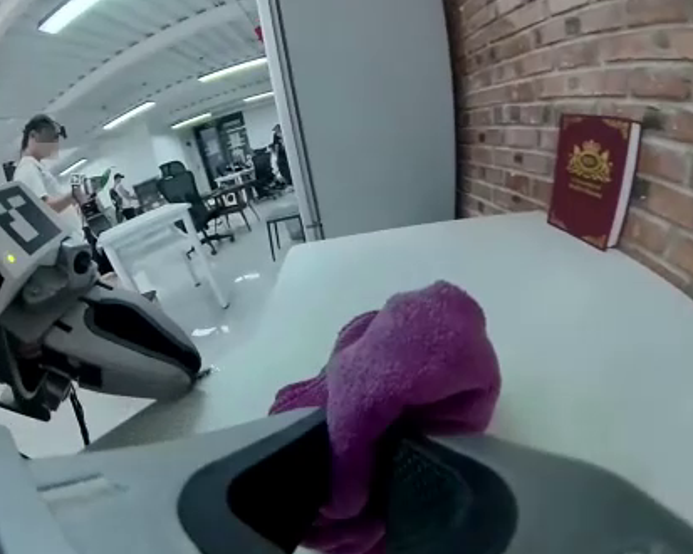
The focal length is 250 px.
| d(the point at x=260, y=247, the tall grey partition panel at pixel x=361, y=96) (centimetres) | 237.2 |
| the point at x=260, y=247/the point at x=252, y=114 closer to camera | point at x=260, y=247 |
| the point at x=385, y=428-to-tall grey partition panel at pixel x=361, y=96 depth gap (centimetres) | 59.4 |
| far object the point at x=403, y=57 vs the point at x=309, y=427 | point at x=403, y=57 |
